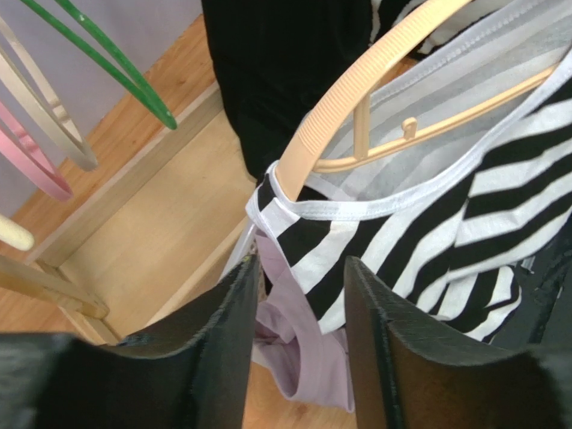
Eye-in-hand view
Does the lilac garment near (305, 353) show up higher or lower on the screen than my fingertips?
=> lower
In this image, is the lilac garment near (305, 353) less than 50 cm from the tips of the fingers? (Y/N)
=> Y
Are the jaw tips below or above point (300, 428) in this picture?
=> above
